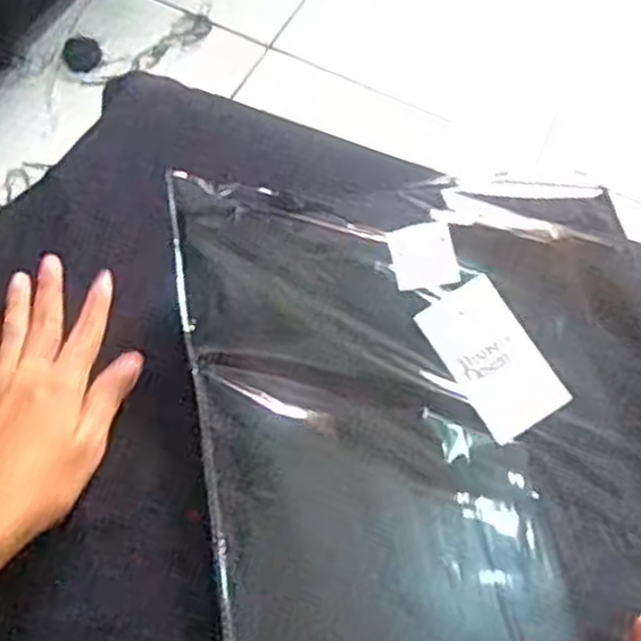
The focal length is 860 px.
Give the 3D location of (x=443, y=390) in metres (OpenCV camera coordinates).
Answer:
(0.064, 0.037, 0.455)

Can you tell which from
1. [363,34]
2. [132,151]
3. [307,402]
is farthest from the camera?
[363,34]

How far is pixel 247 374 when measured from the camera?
0.460 meters

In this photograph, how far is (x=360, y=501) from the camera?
437mm

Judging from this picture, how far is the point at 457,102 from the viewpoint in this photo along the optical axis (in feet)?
2.979

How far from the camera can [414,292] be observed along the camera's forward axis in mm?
467

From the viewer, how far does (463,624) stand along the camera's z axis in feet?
1.362

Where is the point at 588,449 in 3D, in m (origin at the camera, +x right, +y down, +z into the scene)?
(0.138, 0.067, 0.457)

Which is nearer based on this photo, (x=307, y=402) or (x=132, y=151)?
(x=307, y=402)

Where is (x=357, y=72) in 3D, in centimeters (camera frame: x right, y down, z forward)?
(3.8, -26.1, 92.3)

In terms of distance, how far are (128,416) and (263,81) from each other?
53.7 centimetres

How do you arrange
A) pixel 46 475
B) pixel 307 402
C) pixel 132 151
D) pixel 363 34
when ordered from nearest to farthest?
pixel 46 475
pixel 307 402
pixel 132 151
pixel 363 34

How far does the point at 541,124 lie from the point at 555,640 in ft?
2.017

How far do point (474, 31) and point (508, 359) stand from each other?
1.984ft

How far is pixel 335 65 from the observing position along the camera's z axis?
3.042ft

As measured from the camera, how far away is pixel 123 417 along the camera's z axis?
0.465 m

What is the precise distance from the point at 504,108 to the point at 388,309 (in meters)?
0.513

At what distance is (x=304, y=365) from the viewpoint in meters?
0.461

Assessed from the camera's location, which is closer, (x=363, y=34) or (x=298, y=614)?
(x=298, y=614)

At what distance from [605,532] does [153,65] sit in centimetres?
68.8

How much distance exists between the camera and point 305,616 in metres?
0.414

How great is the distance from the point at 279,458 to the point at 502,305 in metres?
0.145

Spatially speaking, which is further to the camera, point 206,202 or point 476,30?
point 476,30
